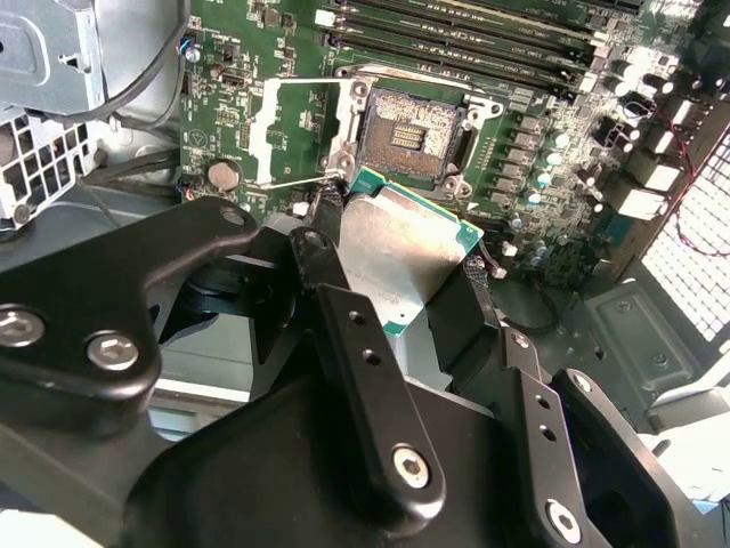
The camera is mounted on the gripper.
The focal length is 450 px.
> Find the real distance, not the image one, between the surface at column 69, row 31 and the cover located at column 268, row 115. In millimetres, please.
The surface at column 69, row 31 and the cover located at column 268, row 115 sit about 116 mm from each other.
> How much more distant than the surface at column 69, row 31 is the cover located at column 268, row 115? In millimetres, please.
Seen from the camera, the cover located at column 268, row 115 lies further off than the surface at column 69, row 31 by about 99 mm.
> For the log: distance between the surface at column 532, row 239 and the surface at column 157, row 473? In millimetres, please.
Taking depth into account, the surface at column 532, row 239 and the surface at column 157, row 473 are 311 mm apart.
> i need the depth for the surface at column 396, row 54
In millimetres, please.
Along the camera's viewing axis, the surface at column 396, row 54 is 255 mm out.
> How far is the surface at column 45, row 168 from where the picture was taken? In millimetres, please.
The z-distance from the camera to the surface at column 45, row 168 is 260 mm.
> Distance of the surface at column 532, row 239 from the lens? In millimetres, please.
From where the picture was taken, the surface at column 532, row 239 is about 327 mm away.
